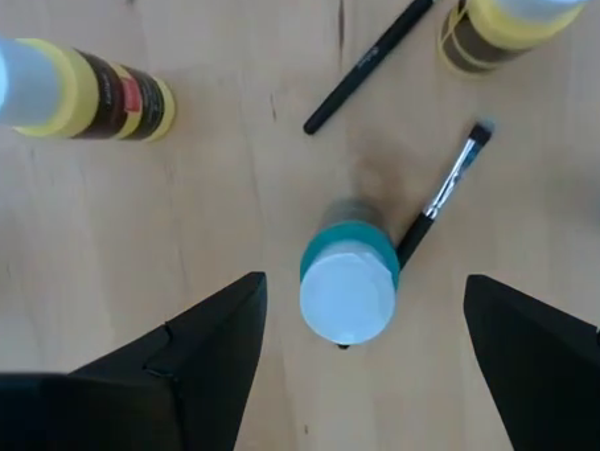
The arm's lateral step to align the jaws with the white cap at x=348, y=288 is 0.004 m to the left.
In camera coordinates, the white cap at x=348, y=288 has a depth of 0.120 m.
